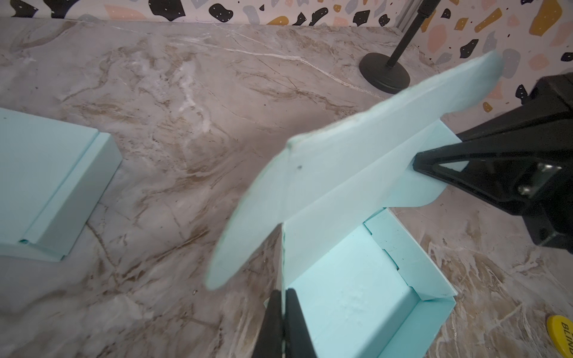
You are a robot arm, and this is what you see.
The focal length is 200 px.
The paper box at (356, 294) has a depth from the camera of 21 cm.
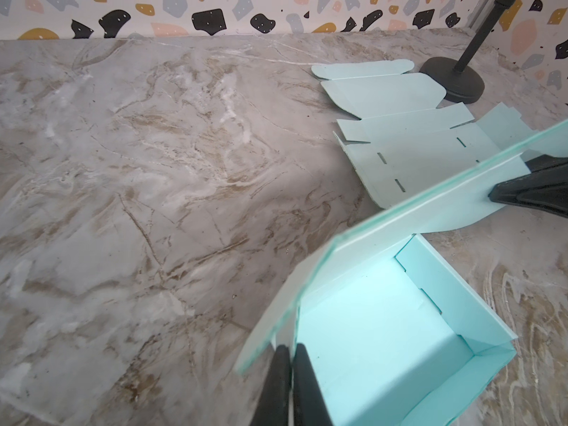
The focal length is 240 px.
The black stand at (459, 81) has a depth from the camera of 42 cm.
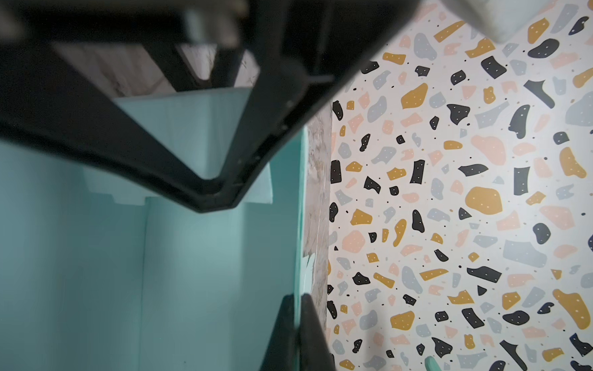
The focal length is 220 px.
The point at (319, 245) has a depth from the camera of 49 cm.
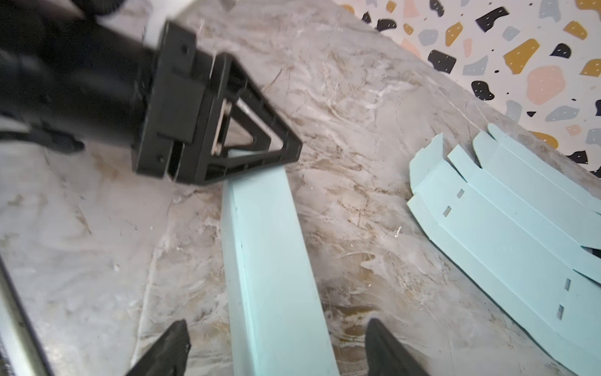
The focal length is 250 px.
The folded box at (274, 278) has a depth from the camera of 13 cm.
